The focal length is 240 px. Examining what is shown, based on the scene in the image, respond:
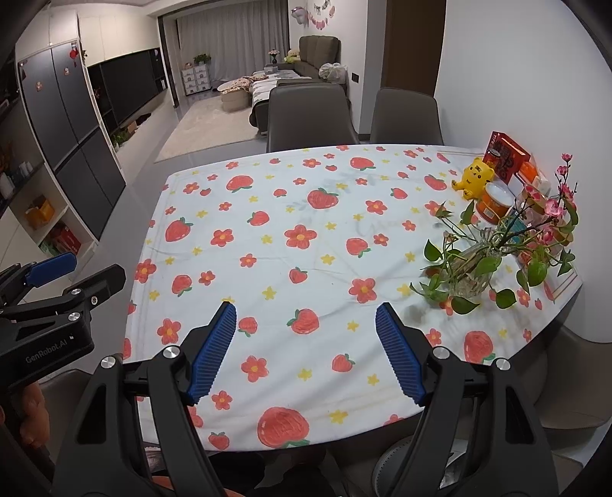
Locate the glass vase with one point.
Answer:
(468, 267)

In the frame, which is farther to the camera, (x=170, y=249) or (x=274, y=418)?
(x=170, y=249)

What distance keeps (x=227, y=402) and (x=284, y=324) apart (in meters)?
0.17

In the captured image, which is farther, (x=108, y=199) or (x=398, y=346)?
(x=108, y=199)

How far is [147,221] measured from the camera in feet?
5.38

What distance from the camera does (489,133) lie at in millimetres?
757

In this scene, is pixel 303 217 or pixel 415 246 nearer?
pixel 415 246

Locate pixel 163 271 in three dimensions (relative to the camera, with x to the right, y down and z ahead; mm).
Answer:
(-314, 56, 453)

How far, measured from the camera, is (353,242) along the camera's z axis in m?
0.49

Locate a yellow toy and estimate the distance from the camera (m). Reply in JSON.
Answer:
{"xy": [474, 176], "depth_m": 0.554}

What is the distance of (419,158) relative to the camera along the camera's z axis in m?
0.73

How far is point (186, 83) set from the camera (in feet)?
13.88

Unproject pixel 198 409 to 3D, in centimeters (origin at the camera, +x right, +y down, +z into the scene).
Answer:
(-17.2, 26.5, 28.4)

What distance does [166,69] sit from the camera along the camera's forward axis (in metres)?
3.18

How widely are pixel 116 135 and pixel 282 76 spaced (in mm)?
2633

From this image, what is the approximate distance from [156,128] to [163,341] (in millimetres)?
4165

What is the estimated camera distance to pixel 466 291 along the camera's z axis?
1.264 ft

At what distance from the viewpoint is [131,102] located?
228.4cm

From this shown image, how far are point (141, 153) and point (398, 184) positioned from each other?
3415 mm
